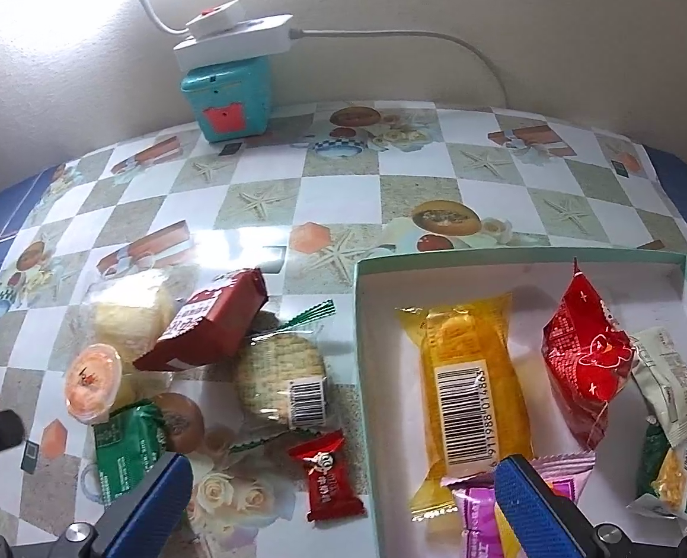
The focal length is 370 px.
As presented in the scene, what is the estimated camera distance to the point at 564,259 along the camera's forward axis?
21.7 cm

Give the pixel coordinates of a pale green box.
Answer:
(368,380)

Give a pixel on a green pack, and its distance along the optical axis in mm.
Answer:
[126,452], 155 mm

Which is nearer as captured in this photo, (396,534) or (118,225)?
(396,534)

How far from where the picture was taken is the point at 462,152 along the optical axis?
1.074 ft

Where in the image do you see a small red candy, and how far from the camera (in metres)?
[327,475], 0.156 metres

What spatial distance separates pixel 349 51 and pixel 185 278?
0.30 metres

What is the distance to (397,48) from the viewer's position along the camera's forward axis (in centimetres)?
34.4

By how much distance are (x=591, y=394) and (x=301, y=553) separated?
0.16m

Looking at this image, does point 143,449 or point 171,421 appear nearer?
point 143,449

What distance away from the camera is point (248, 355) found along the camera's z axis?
0.620ft

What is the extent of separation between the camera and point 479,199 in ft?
0.93

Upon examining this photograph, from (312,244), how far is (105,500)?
214 mm

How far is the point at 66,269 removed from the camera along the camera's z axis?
278 millimetres

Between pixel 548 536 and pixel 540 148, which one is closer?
pixel 548 536

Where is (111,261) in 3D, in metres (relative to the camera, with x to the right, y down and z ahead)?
(-0.203, -0.024, 0.275)

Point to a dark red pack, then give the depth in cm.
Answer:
(207, 327), 16.4 cm

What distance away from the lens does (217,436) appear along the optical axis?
18.4 centimetres

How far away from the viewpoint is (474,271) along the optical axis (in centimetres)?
22.1

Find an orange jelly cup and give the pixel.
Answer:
(94,384)

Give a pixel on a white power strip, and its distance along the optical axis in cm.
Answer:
(241, 41), 27.9 cm

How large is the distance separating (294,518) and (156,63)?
475mm

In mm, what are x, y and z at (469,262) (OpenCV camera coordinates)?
(77, -12, 218)
